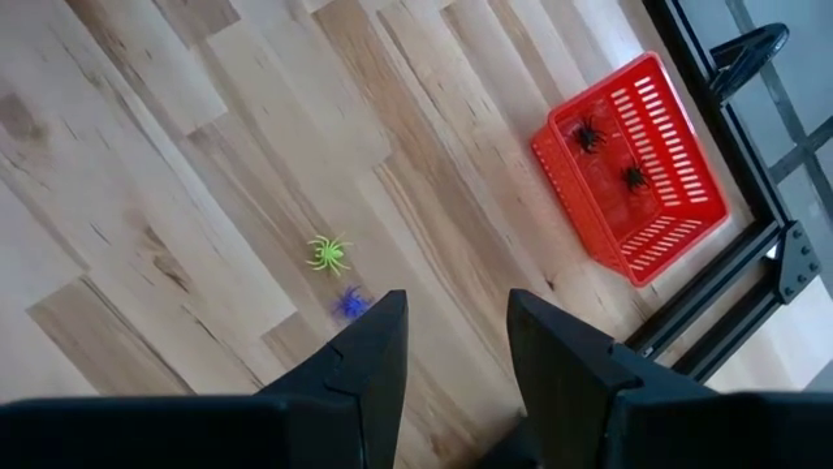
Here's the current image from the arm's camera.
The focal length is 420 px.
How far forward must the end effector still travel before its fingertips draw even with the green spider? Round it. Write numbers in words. Twenty centimetres
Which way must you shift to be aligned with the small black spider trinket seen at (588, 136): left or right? Right
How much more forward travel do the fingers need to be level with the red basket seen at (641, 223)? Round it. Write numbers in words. Twenty-seven centimetres
